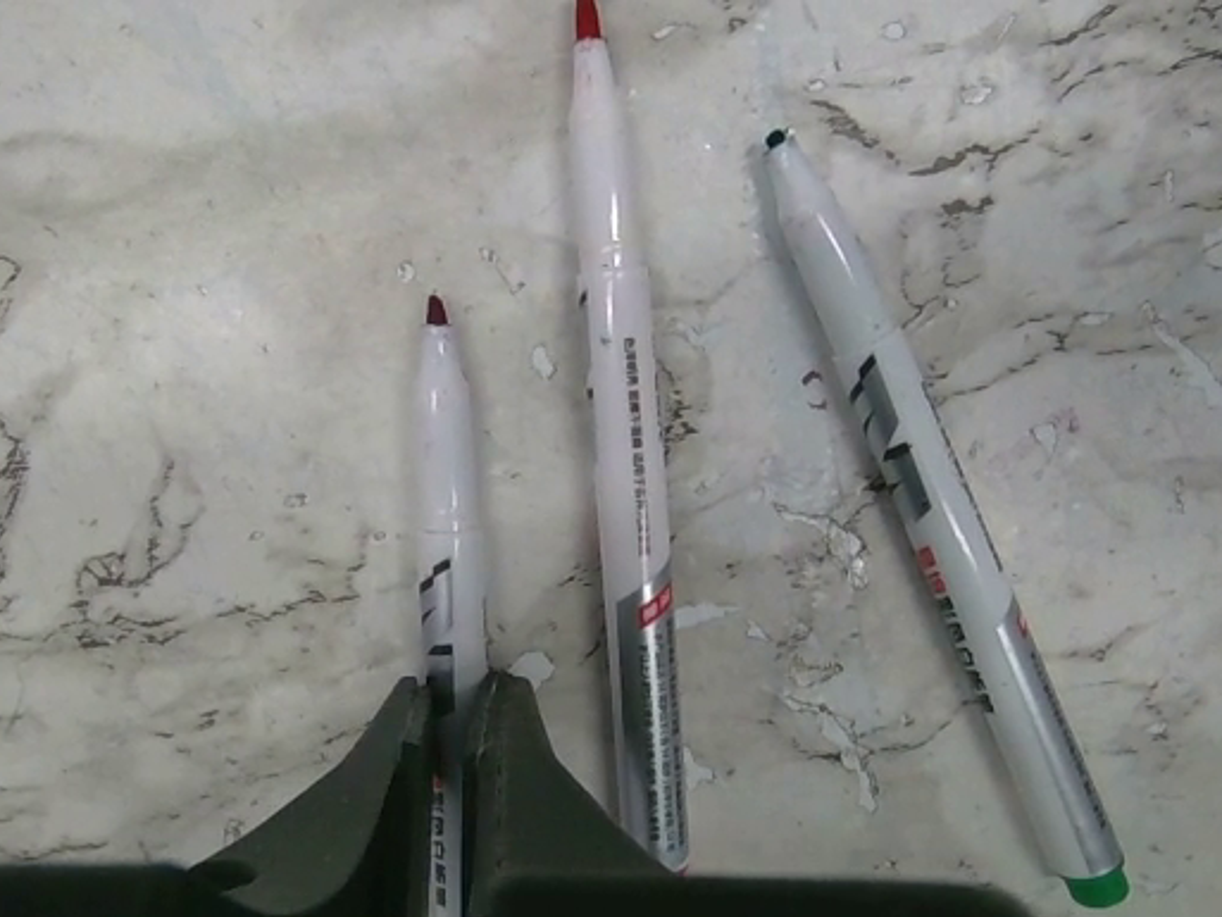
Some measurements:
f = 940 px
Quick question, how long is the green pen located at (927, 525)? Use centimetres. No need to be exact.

13 centimetres.

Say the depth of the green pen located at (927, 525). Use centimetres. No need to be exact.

13 centimetres.

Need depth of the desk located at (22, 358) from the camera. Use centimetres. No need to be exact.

14 centimetres.

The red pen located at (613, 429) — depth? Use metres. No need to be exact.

0.13 metres.

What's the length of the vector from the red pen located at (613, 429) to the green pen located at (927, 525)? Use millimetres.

48 millimetres.

